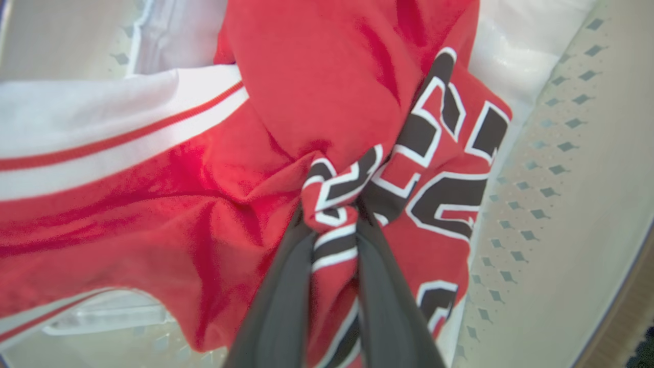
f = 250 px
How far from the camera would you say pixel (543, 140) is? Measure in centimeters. Around 15 cm.
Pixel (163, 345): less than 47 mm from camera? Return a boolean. False
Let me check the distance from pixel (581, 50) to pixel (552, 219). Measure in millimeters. Looks like 98 mm.
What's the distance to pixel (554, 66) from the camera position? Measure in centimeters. Pixel (554, 66) sits about 15 cm away.
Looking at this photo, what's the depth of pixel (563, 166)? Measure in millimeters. 136 mm, roughly.
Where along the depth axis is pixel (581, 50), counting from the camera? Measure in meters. The camera is 0.13 m from pixel (581, 50).
